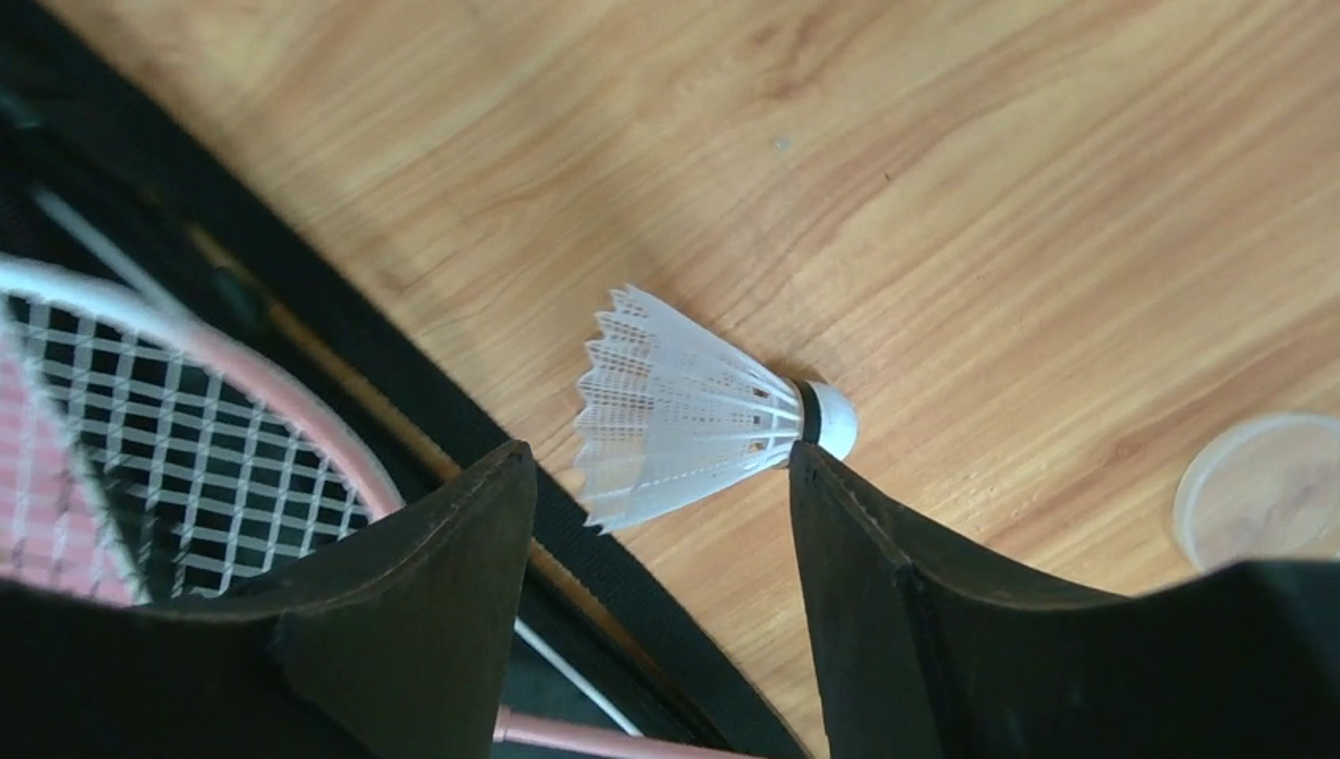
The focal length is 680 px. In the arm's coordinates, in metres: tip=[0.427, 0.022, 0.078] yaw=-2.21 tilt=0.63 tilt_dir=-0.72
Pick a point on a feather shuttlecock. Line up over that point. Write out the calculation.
Feather shuttlecock: at (691, 422)
Spot straight below the gripper: (635, 399)
Offset right in the image ≈ 0.016 m
Offset up in the image ≈ -0.006 m
Image right, in the arm's axes = (cos(yaw), sin(yaw)) = (cos(-2.21), sin(-2.21)) = (-0.597, -0.803)
Image up, in the arm's axes = (-sin(yaw), cos(yaw)) = (0.803, -0.597)
Move = offset right × image right + offset up × image up = 0.016 × (-0.597, -0.803) + (-0.006) × (0.803, -0.597) = (-0.014, -0.009) m
Target = tip + move = (0.427, 0.022) + (-0.014, -0.009) = (0.413, 0.013) m
Length of the move = √((-0.014)² + (-0.009)²) = 0.017 m
Lined up before the move (within 0.02 m)? 0.017 < 0.02, so yes
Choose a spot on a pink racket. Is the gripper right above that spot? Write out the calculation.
Pink racket: at (188, 473)
Spot straight below the gripper: (635, 399)
Offset right in the image ≈ -0.116 m
Offset up in the image ≈ -0.012 m
Image right, in the arm's axes = (cos(yaw), sin(yaw)) = (cos(-2.21), sin(-2.21)) = (-0.597, -0.803)
Image up, in the arm's axes = (-sin(yaw), cos(yaw)) = (0.803, -0.597)
Move = offset right × image right + offset up × image up = -0.116 × (-0.597, -0.803) + (-0.012) × (0.803, -0.597) = (0.060, 0.100) m
Target = tip + move = (0.427, 0.022) + (0.060, 0.100) = (0.487, 0.122) m
Length of the move = √(0.060² + 0.100²) = 0.117 m
Lined up (within 0.02 m)? 0.117 ≥ 0.02, so no
